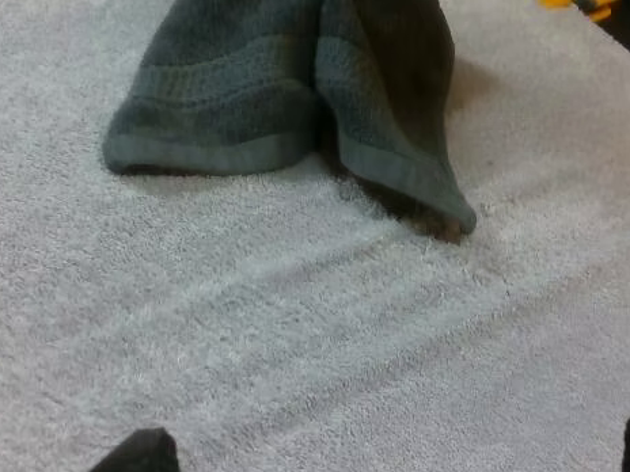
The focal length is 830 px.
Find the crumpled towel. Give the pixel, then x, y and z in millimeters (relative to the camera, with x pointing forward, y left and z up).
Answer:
(281, 72), at (462, 18, 90)

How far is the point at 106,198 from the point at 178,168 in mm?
44

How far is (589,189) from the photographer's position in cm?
54.4

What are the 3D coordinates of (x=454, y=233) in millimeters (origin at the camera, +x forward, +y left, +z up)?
(475, -81, 1)

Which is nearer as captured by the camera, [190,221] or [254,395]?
[254,395]

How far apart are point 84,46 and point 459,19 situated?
0.296 m

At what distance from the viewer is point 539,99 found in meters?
0.603

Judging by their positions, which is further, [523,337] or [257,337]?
[523,337]

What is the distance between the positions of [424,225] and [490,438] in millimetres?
137

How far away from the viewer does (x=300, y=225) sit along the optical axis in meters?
0.445

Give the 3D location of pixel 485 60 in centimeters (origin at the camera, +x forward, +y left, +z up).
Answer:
(62.0, -12.8, 13.1)

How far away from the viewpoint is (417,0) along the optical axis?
1.751 ft

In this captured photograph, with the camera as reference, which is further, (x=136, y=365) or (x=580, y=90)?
(x=580, y=90)

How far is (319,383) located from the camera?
37.9cm

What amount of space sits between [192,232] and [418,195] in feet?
0.418

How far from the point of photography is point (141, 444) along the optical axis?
0.314 feet

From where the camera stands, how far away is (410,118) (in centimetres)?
51.3

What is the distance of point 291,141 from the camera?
47.5 centimetres
